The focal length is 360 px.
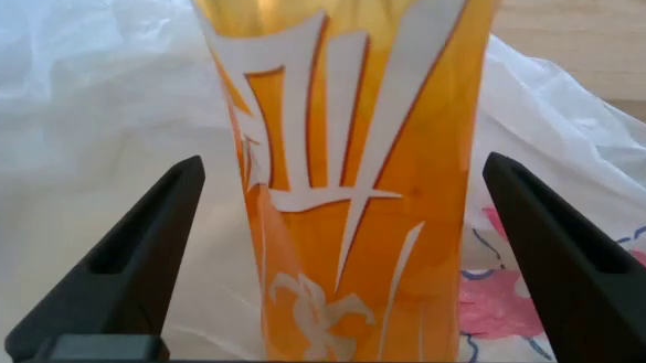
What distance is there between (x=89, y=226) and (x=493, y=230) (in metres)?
0.162

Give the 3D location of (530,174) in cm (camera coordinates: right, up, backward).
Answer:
(6.2, 0.2, -10.7)

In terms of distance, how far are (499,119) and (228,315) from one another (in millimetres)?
141

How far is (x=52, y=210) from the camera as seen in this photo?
0.120 meters

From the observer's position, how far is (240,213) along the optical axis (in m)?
0.178

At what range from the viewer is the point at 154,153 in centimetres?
13.1

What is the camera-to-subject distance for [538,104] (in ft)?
0.452

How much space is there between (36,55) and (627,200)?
184mm

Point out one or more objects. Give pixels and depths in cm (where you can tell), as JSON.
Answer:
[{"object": "bottle", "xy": [348, 181]}, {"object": "bag", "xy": [67, 137], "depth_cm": 10.9}]

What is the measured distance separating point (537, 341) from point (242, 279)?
0.127 metres

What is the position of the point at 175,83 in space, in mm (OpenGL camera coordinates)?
(-47, 31, -112)

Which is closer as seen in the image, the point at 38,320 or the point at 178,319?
the point at 38,320

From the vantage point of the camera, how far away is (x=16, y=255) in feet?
0.380

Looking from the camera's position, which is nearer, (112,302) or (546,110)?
(112,302)

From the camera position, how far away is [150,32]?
0.101 metres

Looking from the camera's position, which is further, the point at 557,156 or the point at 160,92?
the point at 557,156

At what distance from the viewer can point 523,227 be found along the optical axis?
9.9 cm

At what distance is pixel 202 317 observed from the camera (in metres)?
0.157
